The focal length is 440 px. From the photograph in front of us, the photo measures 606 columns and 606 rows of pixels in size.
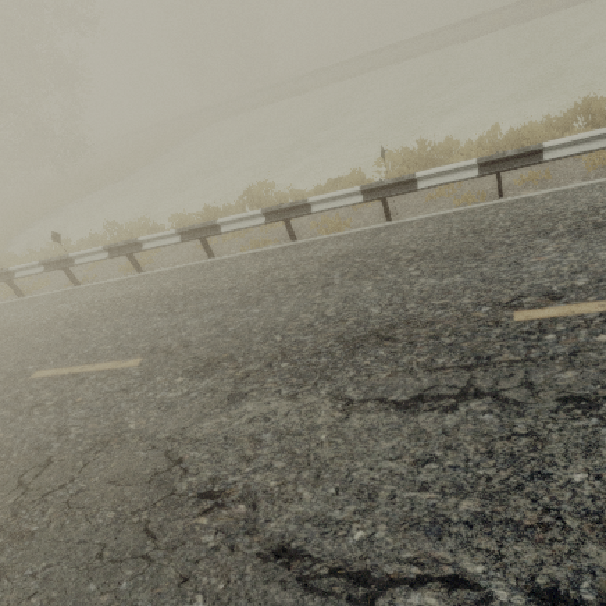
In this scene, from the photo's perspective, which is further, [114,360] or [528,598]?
[114,360]

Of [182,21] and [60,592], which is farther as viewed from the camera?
[182,21]

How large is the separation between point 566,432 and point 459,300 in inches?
89.2

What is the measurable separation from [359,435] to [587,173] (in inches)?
261

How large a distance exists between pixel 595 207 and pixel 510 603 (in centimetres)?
562

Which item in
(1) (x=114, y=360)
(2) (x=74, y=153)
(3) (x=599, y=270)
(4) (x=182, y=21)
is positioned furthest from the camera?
(4) (x=182, y=21)

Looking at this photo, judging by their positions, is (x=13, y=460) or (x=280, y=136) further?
(x=280, y=136)

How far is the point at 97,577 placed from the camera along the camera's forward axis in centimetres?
379

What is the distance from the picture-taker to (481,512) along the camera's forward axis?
2.95 m

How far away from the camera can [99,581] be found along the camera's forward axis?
3749 mm

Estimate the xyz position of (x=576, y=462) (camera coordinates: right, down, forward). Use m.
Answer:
(2.03, 1.18, 2.98)

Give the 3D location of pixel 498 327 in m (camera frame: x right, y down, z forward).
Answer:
(2.09, 0.27, 4.53)

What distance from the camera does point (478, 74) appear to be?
22727 millimetres

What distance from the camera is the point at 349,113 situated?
24935mm

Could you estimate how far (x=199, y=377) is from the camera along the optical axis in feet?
19.1

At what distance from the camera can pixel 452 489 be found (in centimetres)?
318

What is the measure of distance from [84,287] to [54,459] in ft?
22.0

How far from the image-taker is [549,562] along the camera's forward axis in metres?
2.51

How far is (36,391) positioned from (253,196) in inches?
290

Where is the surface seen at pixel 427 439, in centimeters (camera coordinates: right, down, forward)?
(109, 120, 365)

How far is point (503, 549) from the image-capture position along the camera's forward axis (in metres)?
2.68

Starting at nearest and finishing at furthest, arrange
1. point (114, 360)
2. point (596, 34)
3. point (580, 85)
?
point (114, 360) < point (580, 85) < point (596, 34)

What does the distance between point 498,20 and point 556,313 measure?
111 ft
